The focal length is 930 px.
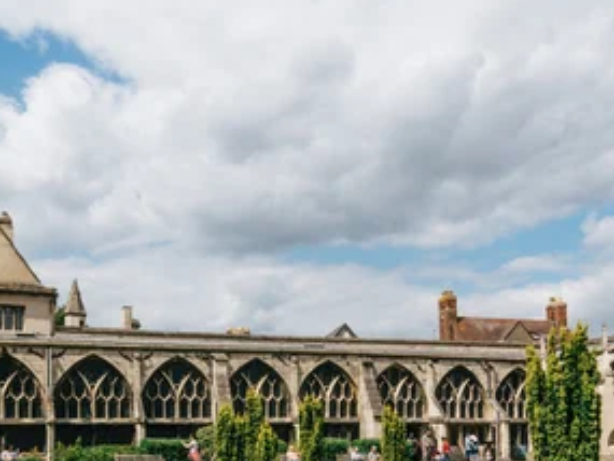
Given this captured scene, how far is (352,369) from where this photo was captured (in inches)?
1881

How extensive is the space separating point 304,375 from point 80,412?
37.4 ft

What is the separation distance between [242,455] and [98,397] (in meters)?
22.2

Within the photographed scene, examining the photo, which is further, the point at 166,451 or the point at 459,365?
the point at 459,365

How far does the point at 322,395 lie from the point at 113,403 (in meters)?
11.0

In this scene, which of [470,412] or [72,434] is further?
[470,412]

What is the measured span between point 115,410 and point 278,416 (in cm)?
834

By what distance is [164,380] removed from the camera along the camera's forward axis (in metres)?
42.9

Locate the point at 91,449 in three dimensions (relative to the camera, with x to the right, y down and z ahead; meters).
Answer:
(-8.87, 9.00, 37.85)

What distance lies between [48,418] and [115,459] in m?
4.14

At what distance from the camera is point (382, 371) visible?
48.3m

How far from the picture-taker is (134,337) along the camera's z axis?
43847 mm

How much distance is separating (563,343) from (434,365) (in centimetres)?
3259

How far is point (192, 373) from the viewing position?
43.6 metres

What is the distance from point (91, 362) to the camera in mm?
41172

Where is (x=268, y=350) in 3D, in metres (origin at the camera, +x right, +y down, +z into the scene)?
(-1.93, 5.88, 45.48)

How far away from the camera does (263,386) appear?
4569 cm

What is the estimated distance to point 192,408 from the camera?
43.5 metres

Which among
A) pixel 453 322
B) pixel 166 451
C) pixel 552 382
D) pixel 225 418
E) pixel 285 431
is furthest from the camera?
pixel 453 322

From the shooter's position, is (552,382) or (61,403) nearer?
(552,382)

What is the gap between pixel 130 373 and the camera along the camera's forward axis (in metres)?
41.7

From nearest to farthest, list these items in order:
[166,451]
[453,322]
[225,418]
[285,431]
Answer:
1. [225,418]
2. [166,451]
3. [285,431]
4. [453,322]

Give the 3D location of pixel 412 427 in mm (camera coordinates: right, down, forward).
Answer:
(5537, 10411, 49333)
